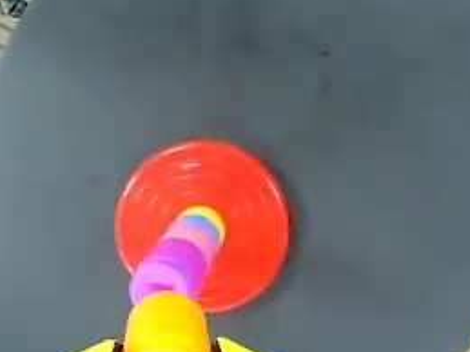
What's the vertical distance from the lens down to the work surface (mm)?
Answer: 380 mm.
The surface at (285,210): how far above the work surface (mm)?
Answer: 19 mm.
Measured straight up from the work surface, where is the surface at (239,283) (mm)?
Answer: 20 mm.
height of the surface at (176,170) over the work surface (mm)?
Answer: 22 mm.
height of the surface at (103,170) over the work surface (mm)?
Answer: 0 mm.
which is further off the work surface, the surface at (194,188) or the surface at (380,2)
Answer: The surface at (194,188).
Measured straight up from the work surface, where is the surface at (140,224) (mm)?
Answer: 20 mm.
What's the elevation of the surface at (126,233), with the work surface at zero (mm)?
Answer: 18 mm.
